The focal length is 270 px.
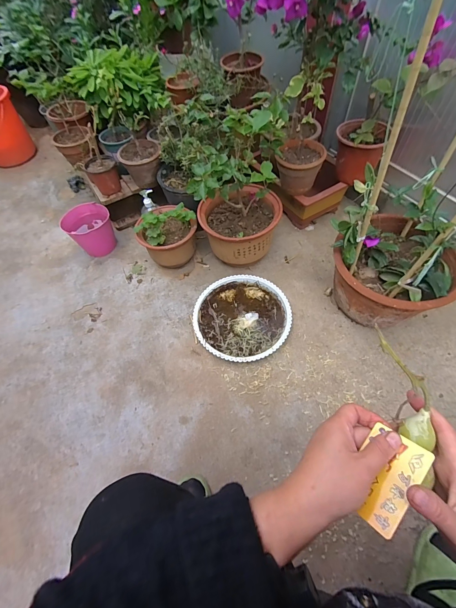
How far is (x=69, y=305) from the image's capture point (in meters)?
1.040

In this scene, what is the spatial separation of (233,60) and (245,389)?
124.9cm

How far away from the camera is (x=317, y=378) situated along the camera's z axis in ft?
2.739

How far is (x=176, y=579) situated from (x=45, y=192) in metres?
1.715

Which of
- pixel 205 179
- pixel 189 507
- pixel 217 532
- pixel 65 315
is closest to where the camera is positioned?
pixel 217 532

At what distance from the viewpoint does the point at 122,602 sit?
0.198 metres

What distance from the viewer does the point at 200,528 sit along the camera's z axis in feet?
0.750

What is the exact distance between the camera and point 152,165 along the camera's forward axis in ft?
3.460

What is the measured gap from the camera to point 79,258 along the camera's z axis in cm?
116.3

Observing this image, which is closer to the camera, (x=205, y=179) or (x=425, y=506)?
(x=425, y=506)

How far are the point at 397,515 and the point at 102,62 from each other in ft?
4.817

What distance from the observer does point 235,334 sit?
0.895 meters

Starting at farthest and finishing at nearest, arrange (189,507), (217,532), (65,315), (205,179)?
(65,315), (205,179), (189,507), (217,532)

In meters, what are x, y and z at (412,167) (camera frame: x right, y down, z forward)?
(0.652, -0.482, 0.973)

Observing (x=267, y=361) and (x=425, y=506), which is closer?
(x=425, y=506)

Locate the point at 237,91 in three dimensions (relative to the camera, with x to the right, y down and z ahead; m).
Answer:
(0.035, -0.800, 1.035)

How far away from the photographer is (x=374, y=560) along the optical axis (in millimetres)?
623

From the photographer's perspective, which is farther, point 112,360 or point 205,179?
point 112,360

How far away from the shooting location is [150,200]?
3.529 ft

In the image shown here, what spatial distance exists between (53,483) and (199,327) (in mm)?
572

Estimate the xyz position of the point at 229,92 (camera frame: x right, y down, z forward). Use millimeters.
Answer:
(5, -797, 1035)

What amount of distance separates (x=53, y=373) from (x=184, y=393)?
1.469ft

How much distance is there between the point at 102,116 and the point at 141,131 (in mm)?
156
